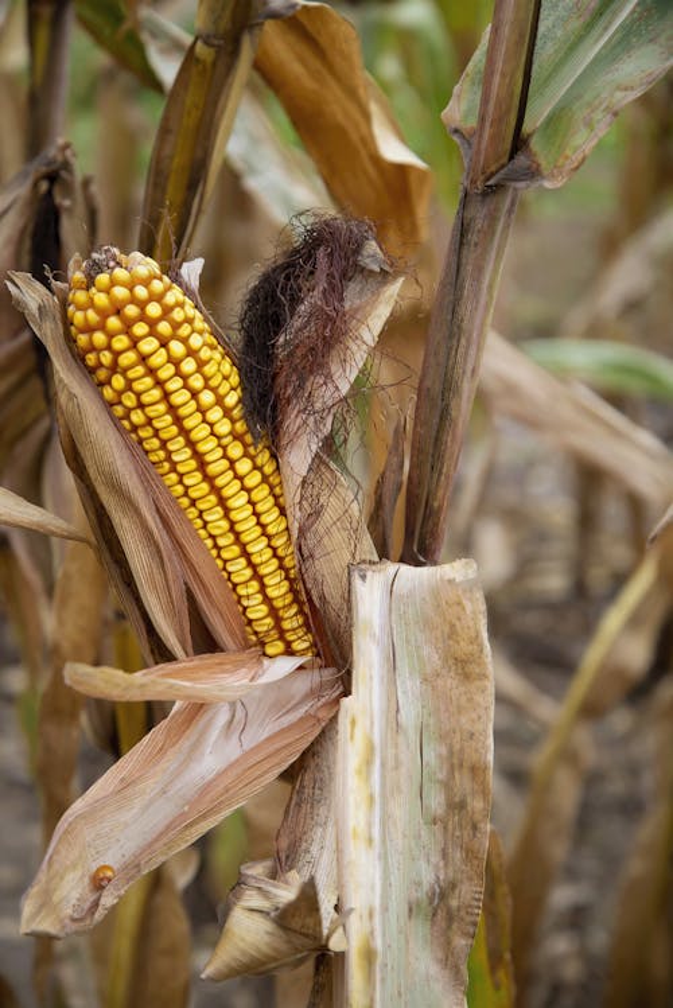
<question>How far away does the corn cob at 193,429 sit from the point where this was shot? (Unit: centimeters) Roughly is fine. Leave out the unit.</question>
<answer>63</answer>
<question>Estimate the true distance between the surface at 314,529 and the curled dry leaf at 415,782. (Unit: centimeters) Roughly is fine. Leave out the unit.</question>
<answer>11</answer>
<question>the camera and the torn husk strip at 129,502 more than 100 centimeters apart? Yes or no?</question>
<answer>no</answer>
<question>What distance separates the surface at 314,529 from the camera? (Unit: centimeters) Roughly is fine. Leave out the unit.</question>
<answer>67</answer>
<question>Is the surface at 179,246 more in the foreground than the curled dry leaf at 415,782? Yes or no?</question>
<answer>no</answer>
